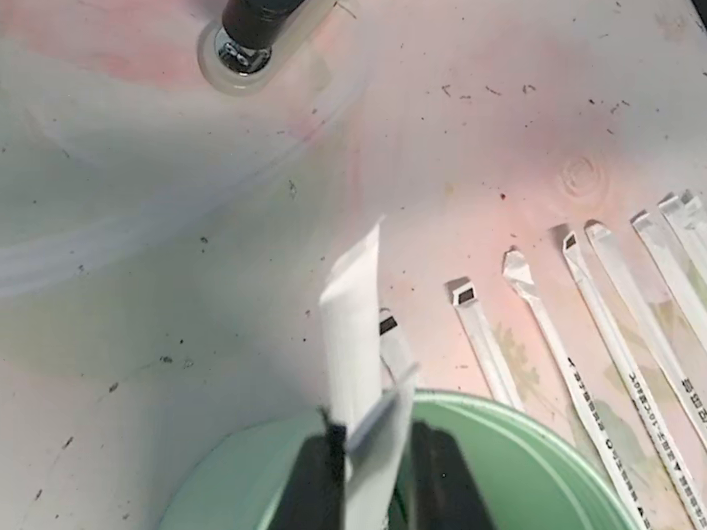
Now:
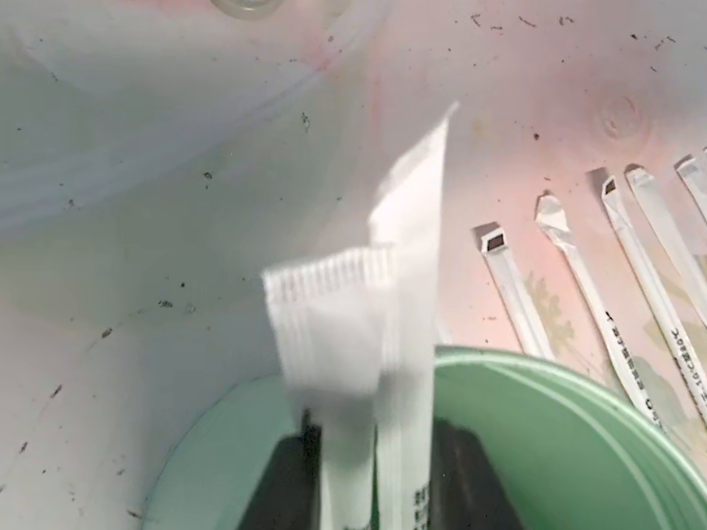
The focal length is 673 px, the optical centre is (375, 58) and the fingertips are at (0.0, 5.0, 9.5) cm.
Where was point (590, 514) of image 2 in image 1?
out of view
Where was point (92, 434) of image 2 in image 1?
[100, 482]
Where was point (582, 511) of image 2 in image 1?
out of view
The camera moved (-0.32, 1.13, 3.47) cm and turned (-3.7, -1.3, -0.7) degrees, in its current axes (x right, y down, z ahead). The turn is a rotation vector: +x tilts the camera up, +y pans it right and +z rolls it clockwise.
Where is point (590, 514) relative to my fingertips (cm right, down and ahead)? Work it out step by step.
Same point in image 1: out of view, so can't triangulate
Estimated depth ≈ 15.6 cm
Right of the camera ≈ 5.0 cm
Down from the camera ≈ 9.9 cm
From the fingertips = (right, down, depth) - fingertips = (5.0, 9.9, 15.6) - (0.0, 5.0, 9.5) = (5.0, 4.9, 6.1) cm
Between the fingers? no
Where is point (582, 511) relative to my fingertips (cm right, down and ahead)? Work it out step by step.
Same point in image 1: out of view, so can't triangulate
Estimated depth ≈ 15.7 cm
Right of the camera ≈ 4.9 cm
Down from the camera ≈ 9.9 cm
From the fingertips = (right, down, depth) - fingertips = (4.9, 9.9, 15.7) - (0.0, 5.0, 9.5) = (4.9, 4.9, 6.2) cm
Between the fingers? no
